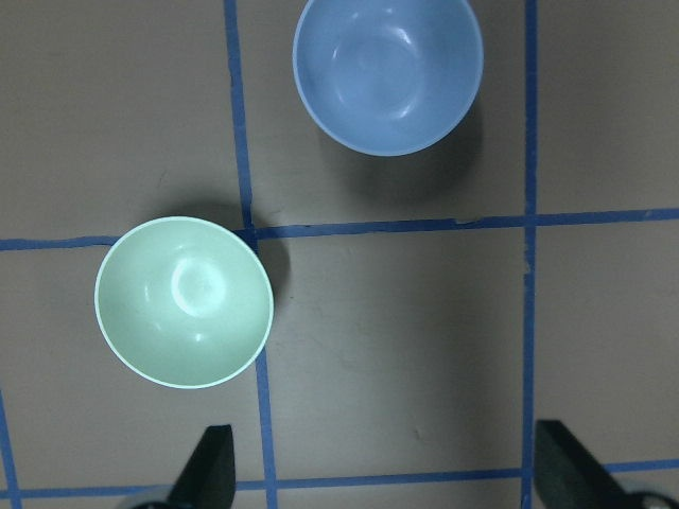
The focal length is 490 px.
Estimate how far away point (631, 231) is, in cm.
42.8
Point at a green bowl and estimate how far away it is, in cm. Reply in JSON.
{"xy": [185, 296], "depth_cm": 42.4}
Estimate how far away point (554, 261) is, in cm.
43.1
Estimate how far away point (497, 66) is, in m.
0.404
